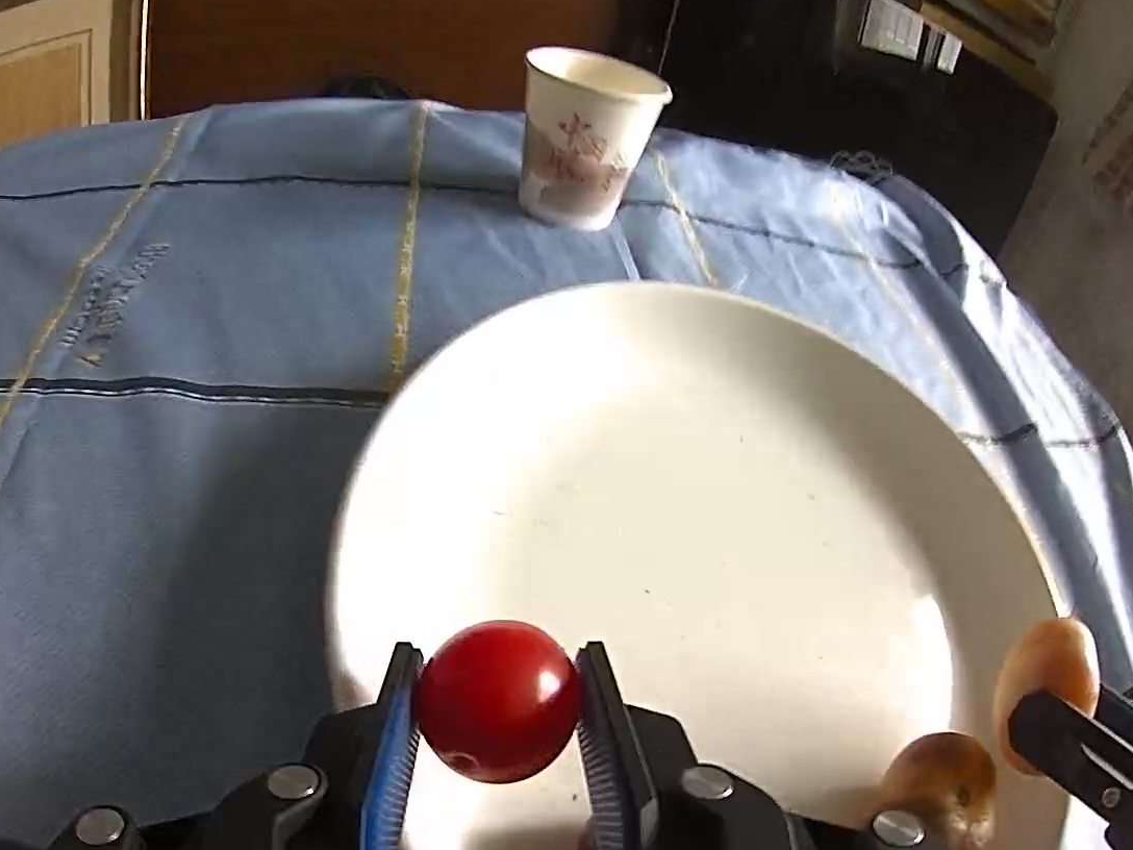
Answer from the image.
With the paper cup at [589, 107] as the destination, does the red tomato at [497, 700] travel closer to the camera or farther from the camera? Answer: Farther
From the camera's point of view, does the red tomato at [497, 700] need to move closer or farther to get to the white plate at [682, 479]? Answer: Farther
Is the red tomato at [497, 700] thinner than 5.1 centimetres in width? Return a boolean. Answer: True
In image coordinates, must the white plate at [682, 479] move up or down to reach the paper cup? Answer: Up
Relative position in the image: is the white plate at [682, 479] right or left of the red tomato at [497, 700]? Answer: Right
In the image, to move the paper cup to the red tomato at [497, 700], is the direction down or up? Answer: Down
